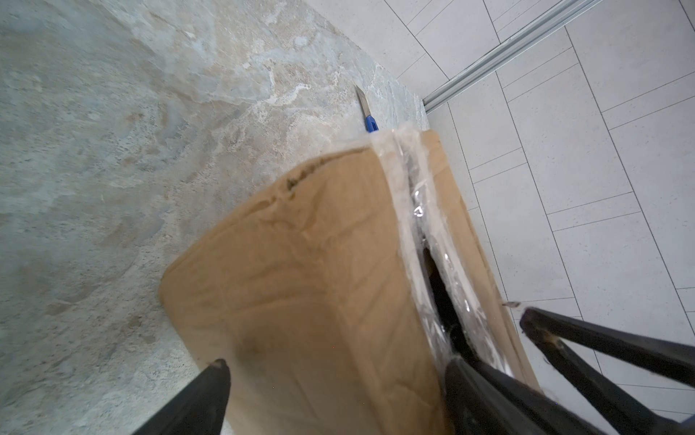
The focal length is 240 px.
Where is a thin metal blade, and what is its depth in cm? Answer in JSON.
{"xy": [360, 94], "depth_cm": 42.6}
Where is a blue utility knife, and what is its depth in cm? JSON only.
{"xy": [370, 123], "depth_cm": 41.3}
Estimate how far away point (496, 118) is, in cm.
61.9
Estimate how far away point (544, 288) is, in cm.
55.8
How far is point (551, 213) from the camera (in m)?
0.548
